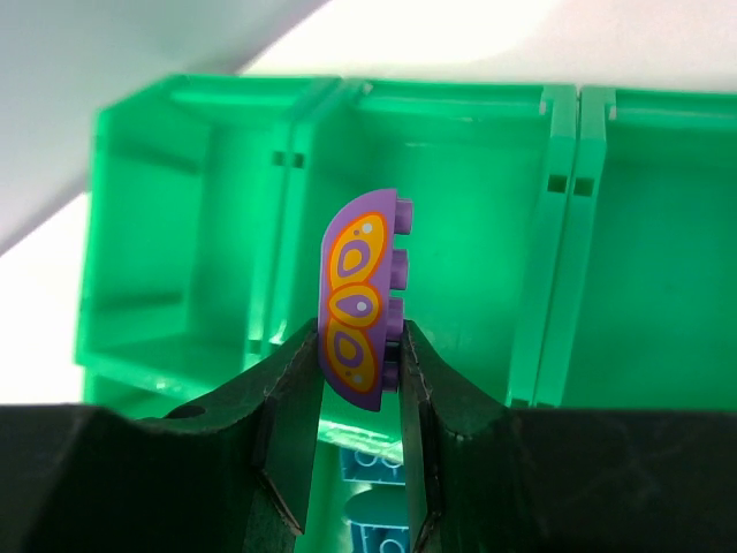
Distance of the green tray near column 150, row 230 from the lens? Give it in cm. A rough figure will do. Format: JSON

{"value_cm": 27}

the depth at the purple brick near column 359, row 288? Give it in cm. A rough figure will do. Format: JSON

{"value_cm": 13}

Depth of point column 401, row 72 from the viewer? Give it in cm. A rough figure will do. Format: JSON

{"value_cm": 26}

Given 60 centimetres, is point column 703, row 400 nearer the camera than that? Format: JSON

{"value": true}

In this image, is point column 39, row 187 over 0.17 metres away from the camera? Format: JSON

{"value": true}

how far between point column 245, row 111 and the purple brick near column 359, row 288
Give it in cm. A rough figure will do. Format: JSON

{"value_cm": 18}

